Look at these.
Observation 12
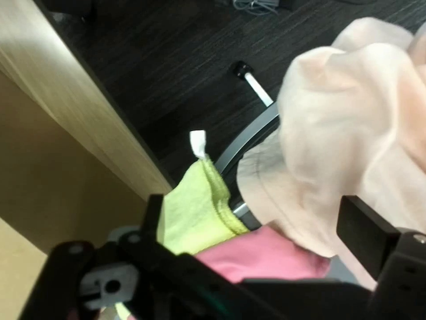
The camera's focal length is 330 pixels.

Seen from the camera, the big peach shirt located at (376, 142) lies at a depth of 185 millimetres.
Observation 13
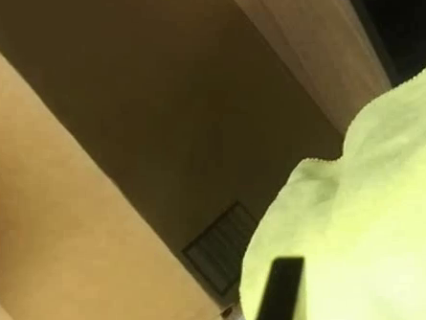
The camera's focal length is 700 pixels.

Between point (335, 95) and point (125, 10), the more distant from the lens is point (335, 95).
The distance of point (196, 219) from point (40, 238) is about 99 millimetres.
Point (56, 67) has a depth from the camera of 449 millimetres.
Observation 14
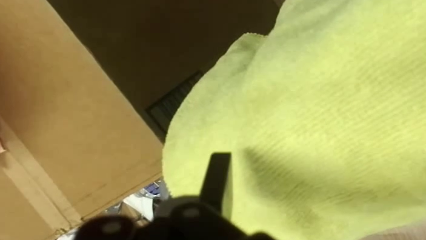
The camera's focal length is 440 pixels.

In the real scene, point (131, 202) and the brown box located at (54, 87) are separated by 534 millimetres, point to point.
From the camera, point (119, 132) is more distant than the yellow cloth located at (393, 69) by 228 millimetres.
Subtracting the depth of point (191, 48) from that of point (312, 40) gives -246 millimetres.
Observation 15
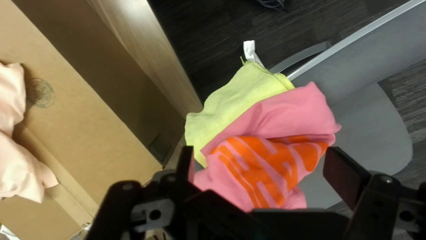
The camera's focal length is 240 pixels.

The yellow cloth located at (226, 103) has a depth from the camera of 329 millimetres.
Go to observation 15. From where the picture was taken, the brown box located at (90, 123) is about 418 millimetres away.
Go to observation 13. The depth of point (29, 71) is 434 millimetres.
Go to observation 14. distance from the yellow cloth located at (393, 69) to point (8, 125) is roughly 381 millimetres
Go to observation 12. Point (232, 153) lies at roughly 840 millimetres from the camera.
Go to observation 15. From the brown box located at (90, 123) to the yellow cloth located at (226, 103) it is 247 millimetres.
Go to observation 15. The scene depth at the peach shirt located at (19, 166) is 407 millimetres.
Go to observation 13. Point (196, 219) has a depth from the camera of 454 millimetres.
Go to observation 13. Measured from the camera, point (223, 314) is 430 millimetres away.
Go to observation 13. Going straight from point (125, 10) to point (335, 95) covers 202 millimetres.
